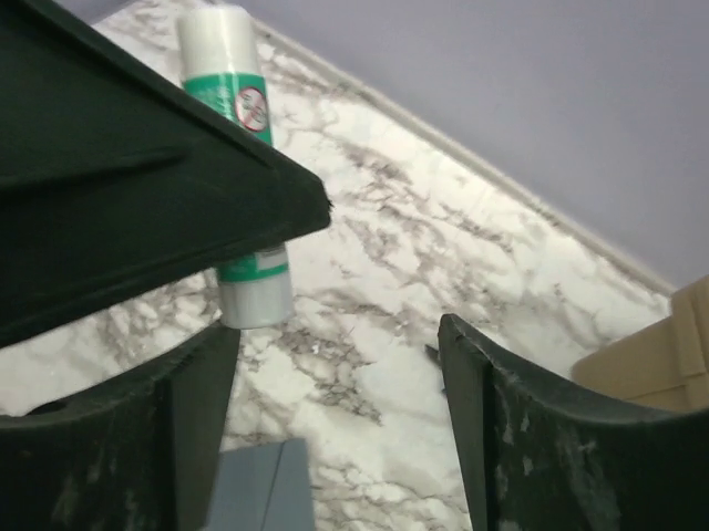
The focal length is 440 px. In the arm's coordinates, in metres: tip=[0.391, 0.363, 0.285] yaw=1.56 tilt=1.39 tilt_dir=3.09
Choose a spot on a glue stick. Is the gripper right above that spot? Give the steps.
Glue stick: at (223, 76)
Spot straight below the gripper: (289, 439)
Gap right in the picture ≈ -0.038 m
Gap up in the picture ≈ 0.028 m
Picture right, in the arm's axes = (cos(yaw), sin(yaw)) = (cos(1.56), sin(1.56)) = (0.011, 1.000)
Picture up, in the arm's axes = (-sin(yaw), cos(yaw)) = (-1.000, 0.011)
Move = gap right × picture right + gap up × picture up = -0.038 × (0.011, 1.000) + 0.028 × (-1.000, 0.011) = (-0.028, -0.038) m
New position = tip + move = (0.391, 0.363) + (-0.028, -0.038) = (0.363, 0.325) m
Distance to move = √((-0.028)² + (-0.038)²) = 0.047 m
Lined up (within 0.02 m)? 0.047 ≥ 0.02, so no
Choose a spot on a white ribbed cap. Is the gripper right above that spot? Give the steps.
White ribbed cap: at (215, 33)
Spot straight below the gripper: (289, 439)
Gap right in the picture ≈ -0.040 m
Gap up in the picture ≈ 0.035 m
Picture right, in the arm's axes = (cos(yaw), sin(yaw)) = (cos(1.56), sin(1.56)) = (0.011, 1.000)
Picture up, in the arm's axes = (-sin(yaw), cos(yaw)) = (-1.000, 0.011)
Move = gap right × picture right + gap up × picture up = -0.040 × (0.011, 1.000) + 0.035 × (-1.000, 0.011) = (-0.035, -0.040) m
New position = tip + move = (0.391, 0.363) + (-0.035, -0.040) = (0.356, 0.323) m
Distance to move = √((-0.035)² + (-0.040)²) = 0.053 m
Lined up (within 0.02 m)? 0.053 ≥ 0.02, so no
